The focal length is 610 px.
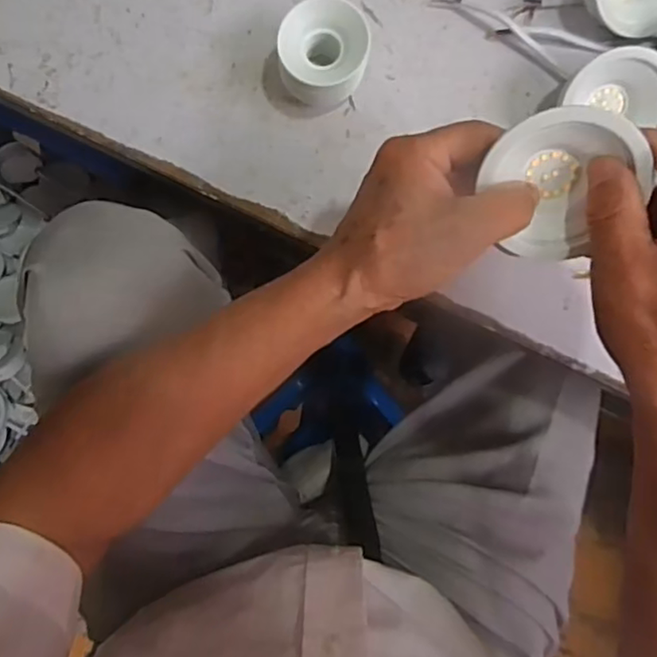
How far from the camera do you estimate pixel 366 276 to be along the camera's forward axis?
28.4 centimetres

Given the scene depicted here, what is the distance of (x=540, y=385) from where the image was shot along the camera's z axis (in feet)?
1.83

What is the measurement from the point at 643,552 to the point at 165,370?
0.25 meters

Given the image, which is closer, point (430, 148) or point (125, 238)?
point (430, 148)

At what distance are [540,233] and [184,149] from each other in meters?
0.24

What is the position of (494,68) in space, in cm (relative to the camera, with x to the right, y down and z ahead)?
(11.3, -18.1, 42.4)

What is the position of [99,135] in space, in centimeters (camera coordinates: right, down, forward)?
(-16.8, -14.1, 41.5)

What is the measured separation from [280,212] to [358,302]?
0.16 m

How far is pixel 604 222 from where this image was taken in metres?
0.29

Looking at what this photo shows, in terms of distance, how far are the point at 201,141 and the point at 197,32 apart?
0.267ft

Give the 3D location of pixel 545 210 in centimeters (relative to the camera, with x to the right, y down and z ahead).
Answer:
(10.3, -5.9, 31.1)

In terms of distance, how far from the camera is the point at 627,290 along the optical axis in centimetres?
27.9

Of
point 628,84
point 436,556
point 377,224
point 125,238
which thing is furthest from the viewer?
point 436,556

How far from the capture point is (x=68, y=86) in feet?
1.35

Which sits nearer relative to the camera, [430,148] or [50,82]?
[430,148]

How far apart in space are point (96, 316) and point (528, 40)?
33.1cm

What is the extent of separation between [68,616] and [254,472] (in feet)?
0.64

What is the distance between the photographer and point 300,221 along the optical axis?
0.42 meters

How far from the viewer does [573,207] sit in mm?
307

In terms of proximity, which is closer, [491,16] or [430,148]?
[430,148]

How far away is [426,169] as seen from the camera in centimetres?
29.0

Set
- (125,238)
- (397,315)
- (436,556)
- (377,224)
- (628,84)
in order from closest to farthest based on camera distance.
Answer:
(377,224) → (125,238) → (628,84) → (436,556) → (397,315)

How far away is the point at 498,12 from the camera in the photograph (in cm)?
41.5
